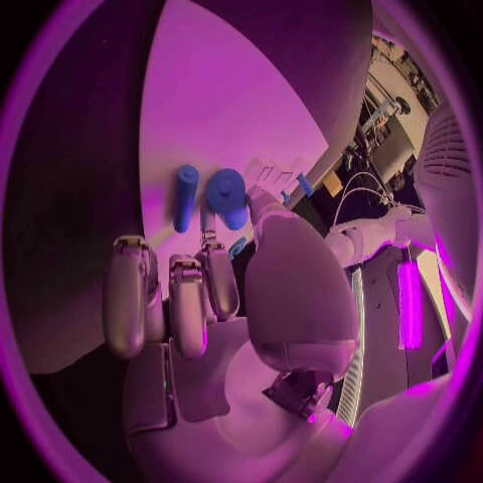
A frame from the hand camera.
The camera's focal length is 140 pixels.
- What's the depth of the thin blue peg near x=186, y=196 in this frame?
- 8.2 centimetres
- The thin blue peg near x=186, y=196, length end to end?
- 4.7 centimetres
